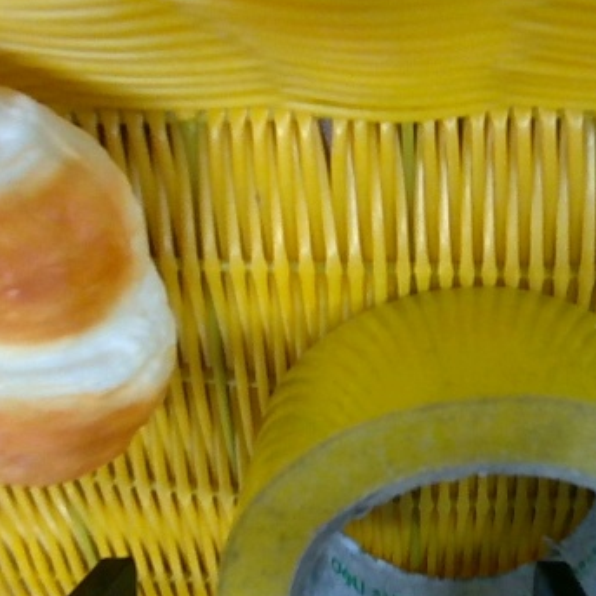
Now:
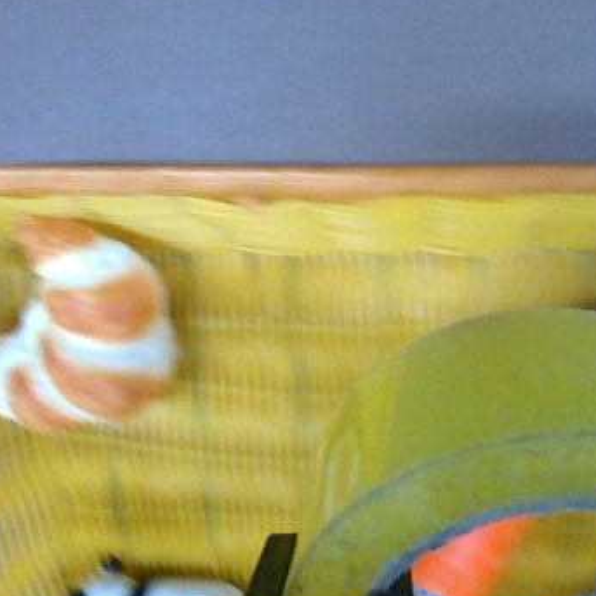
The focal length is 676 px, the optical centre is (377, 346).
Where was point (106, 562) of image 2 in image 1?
out of view
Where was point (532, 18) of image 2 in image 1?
out of view
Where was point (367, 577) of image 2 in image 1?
moved
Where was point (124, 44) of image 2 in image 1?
out of view
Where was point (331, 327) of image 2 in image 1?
[479, 269]
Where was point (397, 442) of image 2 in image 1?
moved
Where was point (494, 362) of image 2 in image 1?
moved
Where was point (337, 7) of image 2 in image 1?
out of view
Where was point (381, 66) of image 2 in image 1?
out of view
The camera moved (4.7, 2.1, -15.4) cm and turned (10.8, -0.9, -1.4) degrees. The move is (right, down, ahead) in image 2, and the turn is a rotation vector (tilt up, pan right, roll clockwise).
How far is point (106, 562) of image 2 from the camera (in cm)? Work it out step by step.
In image 1: out of view, so can't triangulate
Depth by eye ≈ 34.5 cm
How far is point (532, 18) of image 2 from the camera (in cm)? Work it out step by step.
In image 1: out of view, so can't triangulate
Depth by eye ≈ 27.2 cm
